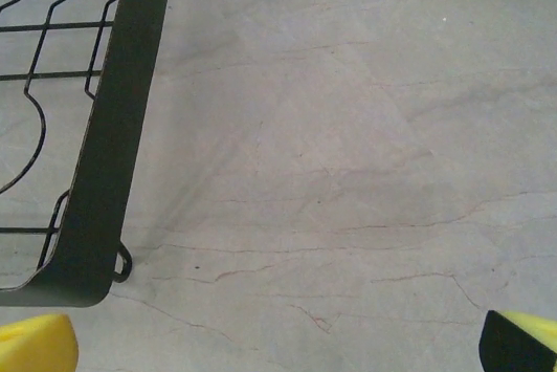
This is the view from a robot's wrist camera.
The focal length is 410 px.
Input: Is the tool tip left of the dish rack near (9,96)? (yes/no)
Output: No.
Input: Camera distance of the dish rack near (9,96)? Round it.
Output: The depth is 26 centimeters.
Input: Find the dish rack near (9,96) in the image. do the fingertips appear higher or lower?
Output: The fingertips are lower in the image.
